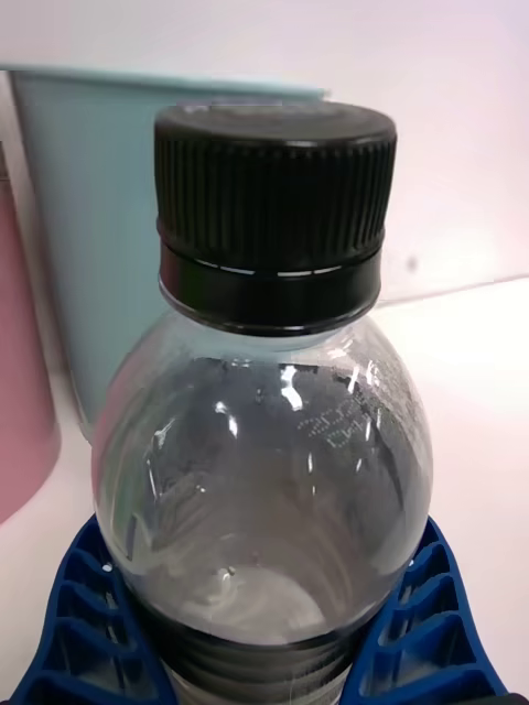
<question>Need to know if the surface at (60,90) is further from the camera than the surface at (131,260).</question>
<answer>no</answer>
<question>From the camera, how far is the surface at (481,148)? Give it in mm. No need to be exact. Answer in a sentence.</question>
<answer>The camera is separated from the surface at (481,148) by 471 millimetres.</answer>
<question>Tell me the distance from the viewpoint to the surface at (258,1). Give it in mm. No need to be exact. Answer in a sentence.</question>
<answer>The distance between the lens and the surface at (258,1) is 303 millimetres.</answer>
<question>The surface at (43,180) is how far from the camera? Give it in mm. No need to be exact. Answer in a sentence.</question>
<answer>The surface at (43,180) has a depth from the camera of 202 millimetres.</answer>
<question>camera to the surface at (123,264) distance pls
Give it in mm. No need to be exact. Answer in a sentence.</question>
<answer>From where the picture was taken, the surface at (123,264) is about 205 millimetres away.</answer>
<question>depth of the surface at (140,139)
Give it in mm. No need to be exact. Answer in a sentence.</question>
<answer>The distance between the lens and the surface at (140,139) is 172 millimetres.</answer>
